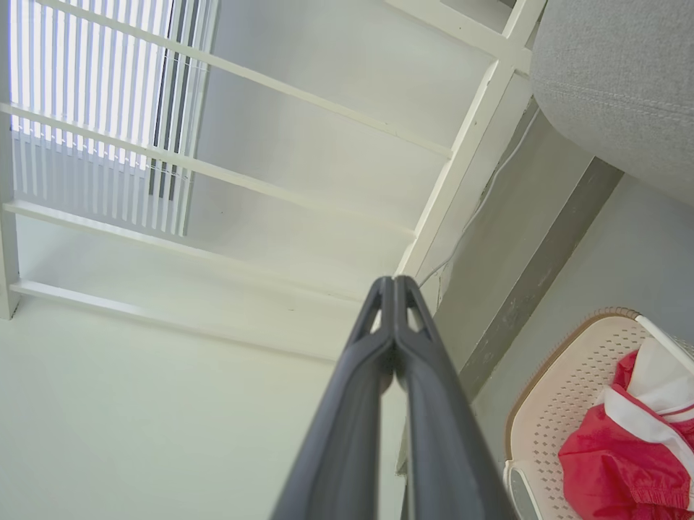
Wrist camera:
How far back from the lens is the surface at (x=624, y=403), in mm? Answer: about 384 mm
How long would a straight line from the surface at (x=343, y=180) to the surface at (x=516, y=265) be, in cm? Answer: about 52 cm
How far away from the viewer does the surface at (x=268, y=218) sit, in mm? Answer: about 1015 mm
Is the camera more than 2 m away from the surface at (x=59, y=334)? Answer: no
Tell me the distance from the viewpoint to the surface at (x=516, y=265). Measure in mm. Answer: about 678 mm
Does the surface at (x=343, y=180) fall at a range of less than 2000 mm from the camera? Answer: yes
